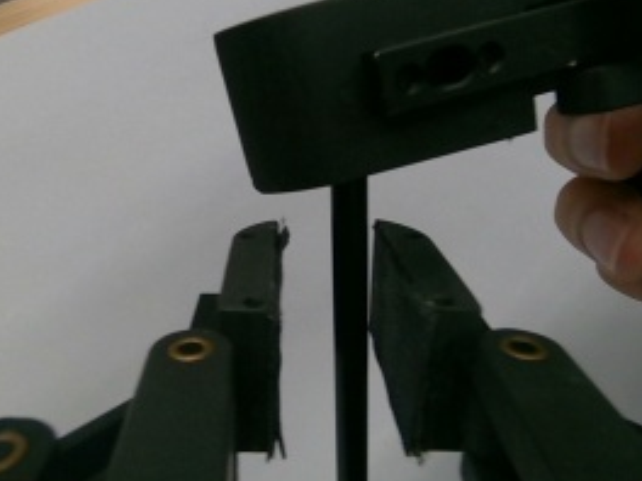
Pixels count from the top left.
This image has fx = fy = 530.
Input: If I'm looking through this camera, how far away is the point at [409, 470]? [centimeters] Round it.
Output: About 19 cm.
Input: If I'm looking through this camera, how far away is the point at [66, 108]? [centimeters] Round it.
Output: About 32 cm.
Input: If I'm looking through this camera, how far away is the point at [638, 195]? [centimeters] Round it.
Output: About 15 cm.
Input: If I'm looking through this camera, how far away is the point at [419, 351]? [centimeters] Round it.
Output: About 8 cm.
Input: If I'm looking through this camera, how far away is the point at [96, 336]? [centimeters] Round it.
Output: About 22 cm.
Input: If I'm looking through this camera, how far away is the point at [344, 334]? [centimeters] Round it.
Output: About 9 cm.
